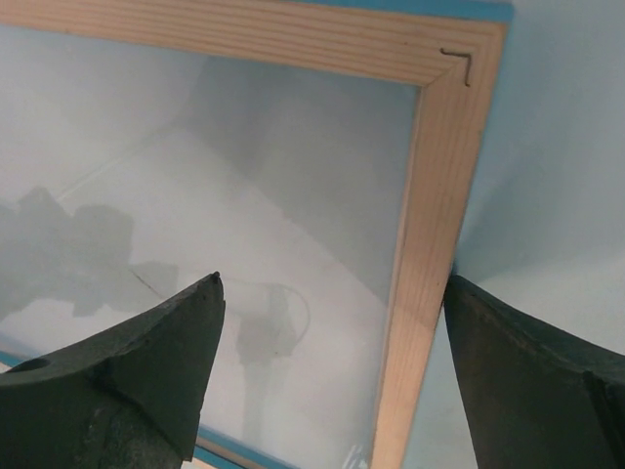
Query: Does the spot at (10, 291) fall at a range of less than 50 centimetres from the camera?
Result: yep
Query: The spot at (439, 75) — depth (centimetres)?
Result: approx. 10.2 centimetres
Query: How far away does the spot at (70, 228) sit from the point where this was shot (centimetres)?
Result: approx. 24.1 centimetres
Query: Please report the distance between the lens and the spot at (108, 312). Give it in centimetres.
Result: approx. 28.5 centimetres
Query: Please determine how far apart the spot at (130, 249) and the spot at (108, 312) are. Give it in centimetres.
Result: approx. 8.3 centimetres
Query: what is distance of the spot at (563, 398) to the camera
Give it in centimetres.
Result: approx. 6.9 centimetres
